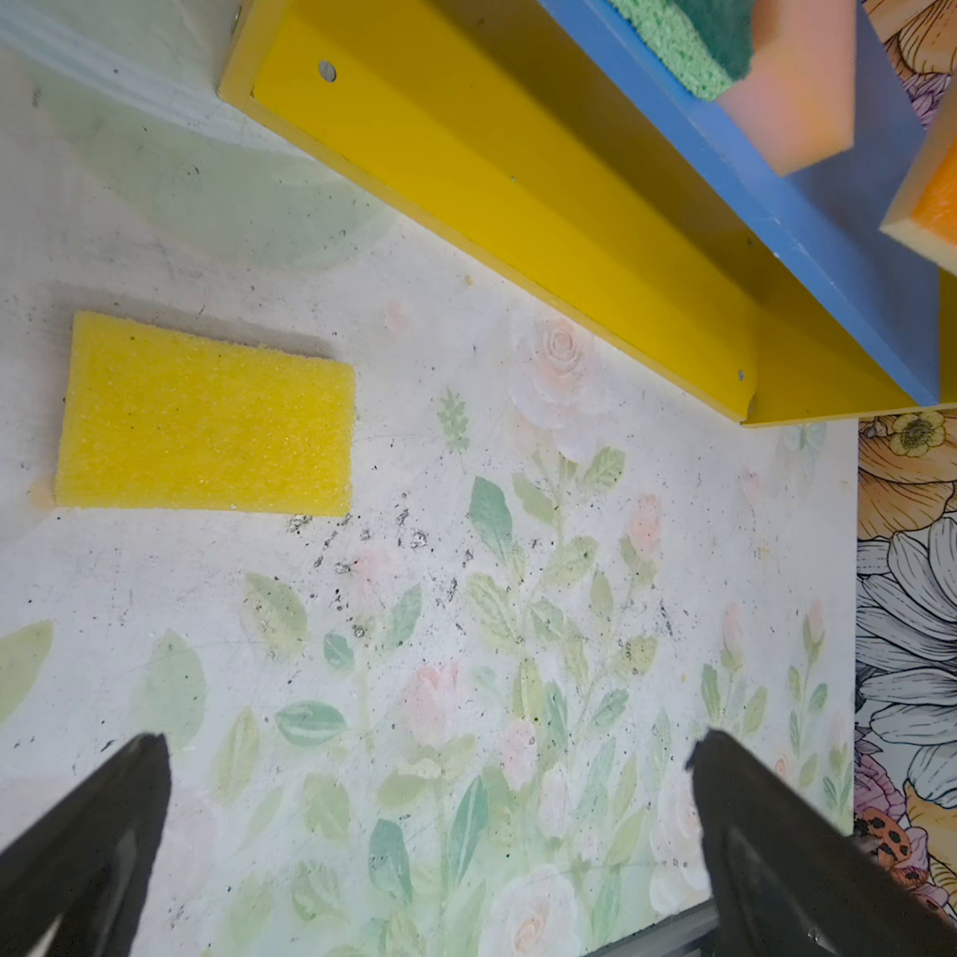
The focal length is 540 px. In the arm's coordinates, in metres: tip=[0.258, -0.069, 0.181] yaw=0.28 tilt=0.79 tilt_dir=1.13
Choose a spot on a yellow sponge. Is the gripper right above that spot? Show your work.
Yellow sponge: at (206, 415)
Spot straight below the gripper: (208, 620)
Gap right in the image ~ -0.008 m
Gap up in the image ~ 0.081 m
Image right, in the arm's axes = (cos(yaw), sin(yaw)) = (cos(0.28), sin(0.28)) = (0.961, 0.276)
Image up, in the arm's axes = (-sin(yaw), cos(yaw)) = (-0.276, 0.961)
Move = gap right * image right + gap up * image up = -0.008 * (0.961, 0.276) + 0.081 * (-0.276, 0.961) = (-0.030, 0.076) m
New position = tip + move = (0.258, -0.069) + (-0.030, 0.076) = (0.228, 0.007) m
Length of the move = sqrt((-0.030)**2 + 0.076**2) = 0.082 m
Lined up (within 0.02 m)? 0.082 >= 0.02, so no
